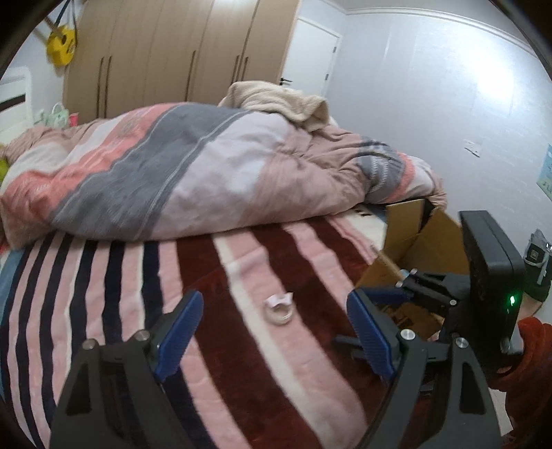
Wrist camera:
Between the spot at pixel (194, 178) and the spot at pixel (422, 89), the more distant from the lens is the spot at pixel (422, 89).
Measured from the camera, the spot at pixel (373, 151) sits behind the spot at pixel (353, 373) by 37.0 centimetres.
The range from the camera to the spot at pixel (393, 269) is 26.4 centimetres.
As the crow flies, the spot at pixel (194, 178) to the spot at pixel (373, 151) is 55.9 centimetres.
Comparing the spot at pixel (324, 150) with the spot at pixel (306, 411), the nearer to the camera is the spot at pixel (306, 411).
